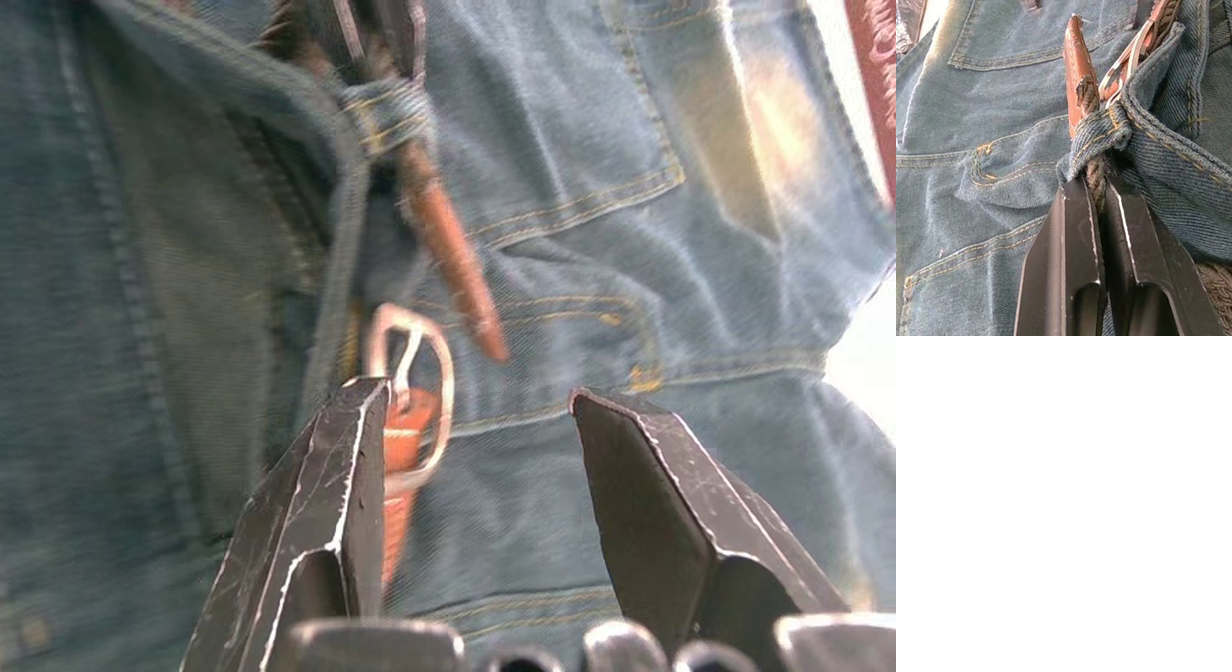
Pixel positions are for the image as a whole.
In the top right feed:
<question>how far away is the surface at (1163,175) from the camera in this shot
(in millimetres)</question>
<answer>About 86 millimetres.</answer>
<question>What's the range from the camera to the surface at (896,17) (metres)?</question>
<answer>About 0.464 metres.</answer>
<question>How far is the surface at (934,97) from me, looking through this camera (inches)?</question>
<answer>About 11.5 inches.</answer>
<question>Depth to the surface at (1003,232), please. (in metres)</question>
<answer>About 0.189 metres.</answer>
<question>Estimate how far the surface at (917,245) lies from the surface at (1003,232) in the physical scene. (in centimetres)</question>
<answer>About 9.2 centimetres.</answer>
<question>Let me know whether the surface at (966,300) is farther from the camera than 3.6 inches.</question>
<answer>Yes.</answer>
